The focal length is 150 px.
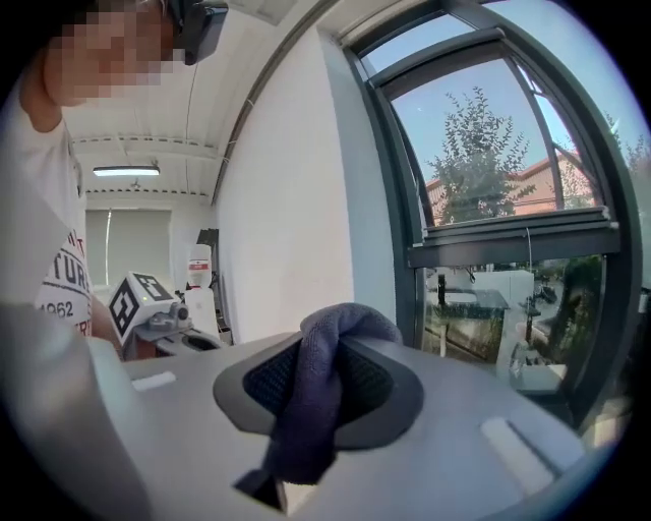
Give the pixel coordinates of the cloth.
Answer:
(316, 398)

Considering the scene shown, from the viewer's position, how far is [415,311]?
1.781 feet

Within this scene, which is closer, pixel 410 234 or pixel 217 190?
pixel 410 234

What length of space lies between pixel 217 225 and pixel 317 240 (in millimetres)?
3234

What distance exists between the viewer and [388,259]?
0.442 m

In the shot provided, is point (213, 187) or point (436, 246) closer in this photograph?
point (436, 246)

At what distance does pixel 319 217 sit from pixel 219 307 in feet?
11.186

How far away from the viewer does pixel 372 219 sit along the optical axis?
1.304ft

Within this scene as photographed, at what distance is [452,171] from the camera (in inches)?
16.41

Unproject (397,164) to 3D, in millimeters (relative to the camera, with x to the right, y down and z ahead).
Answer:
(275, -343, 485)

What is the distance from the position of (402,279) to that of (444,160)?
18.92 inches

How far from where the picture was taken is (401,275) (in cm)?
46.9

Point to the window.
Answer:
(488,164)

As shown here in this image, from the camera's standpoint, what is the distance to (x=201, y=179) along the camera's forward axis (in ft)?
8.582

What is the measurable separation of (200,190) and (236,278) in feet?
11.191

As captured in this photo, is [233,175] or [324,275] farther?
[233,175]

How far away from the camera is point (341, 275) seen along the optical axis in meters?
0.353

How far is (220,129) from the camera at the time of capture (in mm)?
1546

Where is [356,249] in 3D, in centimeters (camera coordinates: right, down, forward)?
(7.6, -1.7, 34.1)
